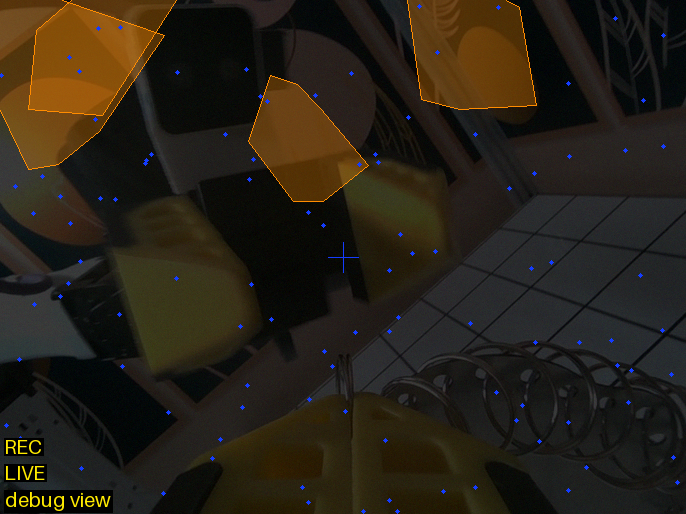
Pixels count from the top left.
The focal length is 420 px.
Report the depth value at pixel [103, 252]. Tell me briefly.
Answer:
Pixel [103, 252] sits about 70.3 centimeters away.
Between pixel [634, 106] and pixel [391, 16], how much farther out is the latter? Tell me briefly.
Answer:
21.6 centimeters, approximately.
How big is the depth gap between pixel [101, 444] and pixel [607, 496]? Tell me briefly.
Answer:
42.5 centimeters more distance.
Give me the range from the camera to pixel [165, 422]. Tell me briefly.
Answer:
Pixel [165, 422] sits about 77.1 centimeters away.
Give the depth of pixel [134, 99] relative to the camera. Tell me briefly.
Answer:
The camera is 21.8 centimeters from pixel [134, 99].
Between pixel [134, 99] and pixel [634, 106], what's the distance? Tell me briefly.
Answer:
They're about 58.3 centimeters apart.
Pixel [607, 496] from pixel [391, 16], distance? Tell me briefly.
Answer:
It comes to 75.8 centimeters.
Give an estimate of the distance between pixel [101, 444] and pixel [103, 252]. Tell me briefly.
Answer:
Roughly 34.5 centimeters.
